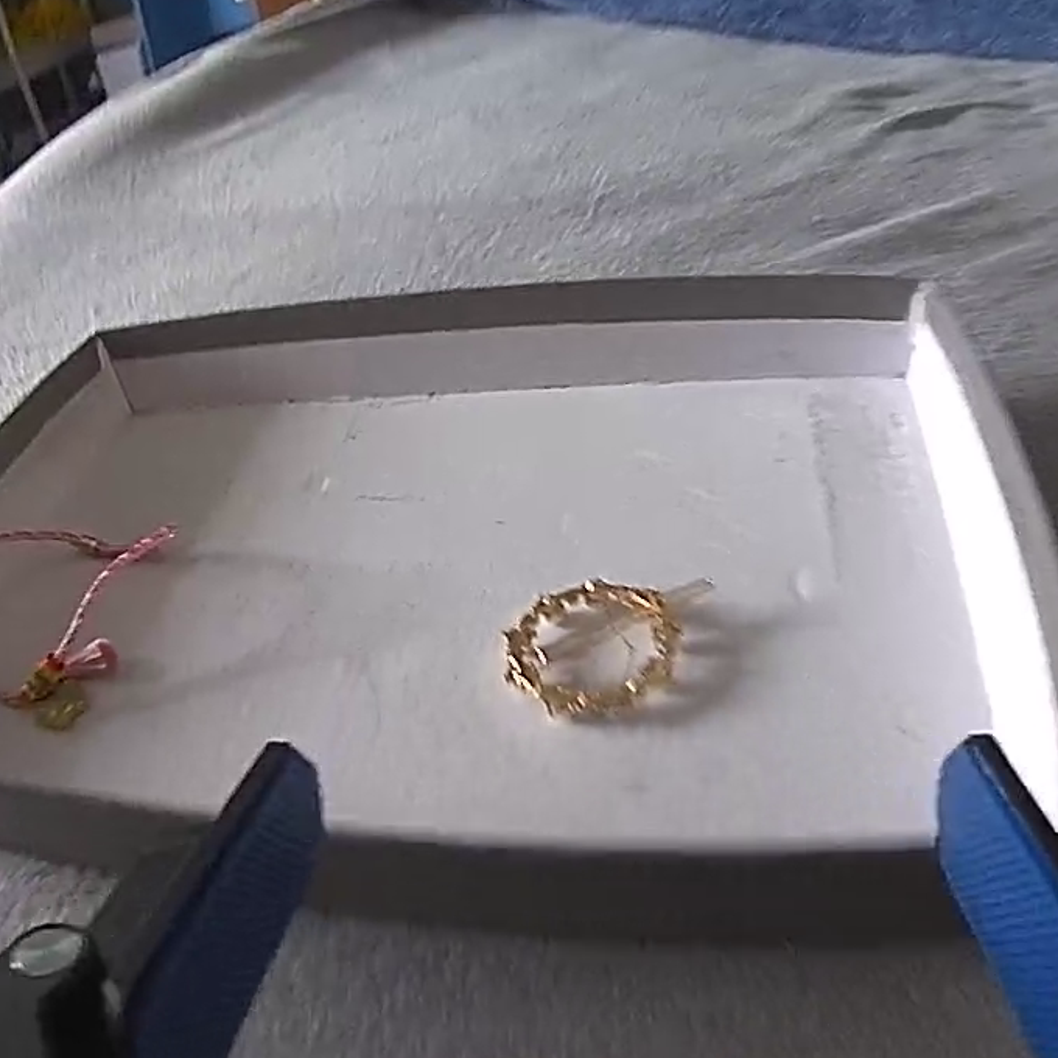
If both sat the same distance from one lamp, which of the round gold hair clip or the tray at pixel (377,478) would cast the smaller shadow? the round gold hair clip
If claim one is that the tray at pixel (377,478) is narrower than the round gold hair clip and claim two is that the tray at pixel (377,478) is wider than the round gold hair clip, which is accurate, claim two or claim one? claim two
